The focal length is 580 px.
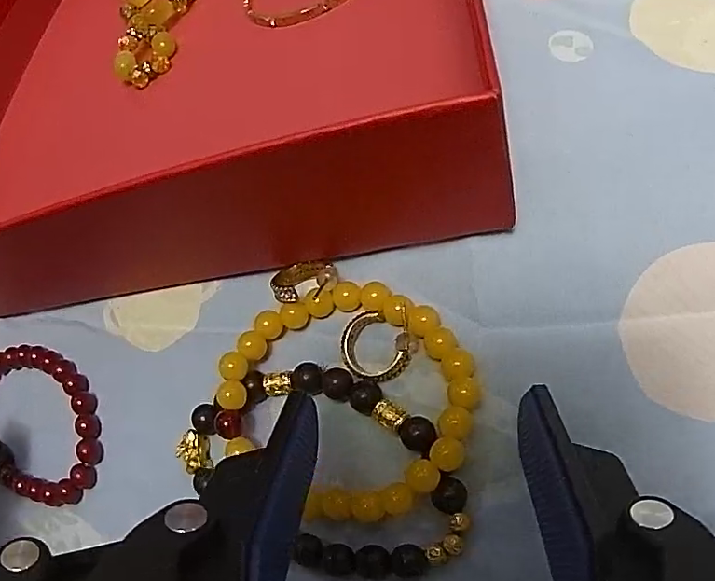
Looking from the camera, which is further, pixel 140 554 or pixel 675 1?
pixel 675 1

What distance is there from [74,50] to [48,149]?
2.75 inches

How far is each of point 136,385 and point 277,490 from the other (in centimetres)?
8.8

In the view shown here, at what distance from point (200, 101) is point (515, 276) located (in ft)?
0.441

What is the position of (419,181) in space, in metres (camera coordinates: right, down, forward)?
(0.013, -0.023, 0.123)

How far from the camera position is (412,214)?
13.5 centimetres

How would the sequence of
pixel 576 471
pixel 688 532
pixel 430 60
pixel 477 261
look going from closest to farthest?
pixel 688 532
pixel 576 471
pixel 477 261
pixel 430 60

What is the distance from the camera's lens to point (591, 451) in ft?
0.318

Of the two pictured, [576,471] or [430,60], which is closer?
[576,471]

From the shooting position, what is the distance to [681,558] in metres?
0.063

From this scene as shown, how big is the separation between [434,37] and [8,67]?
0.759ft

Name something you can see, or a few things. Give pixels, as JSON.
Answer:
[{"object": "yellow bead bracelet", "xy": [460, 375]}, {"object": "dark bead bracelet", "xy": [380, 561]}]

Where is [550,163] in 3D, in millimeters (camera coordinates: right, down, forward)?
(52, -34, 148)

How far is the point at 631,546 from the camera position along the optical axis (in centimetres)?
7.1

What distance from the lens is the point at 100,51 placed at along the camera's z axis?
0.245 metres

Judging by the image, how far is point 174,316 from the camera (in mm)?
166

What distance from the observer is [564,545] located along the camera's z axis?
0.263ft

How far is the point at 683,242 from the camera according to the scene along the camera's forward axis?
0.419 ft
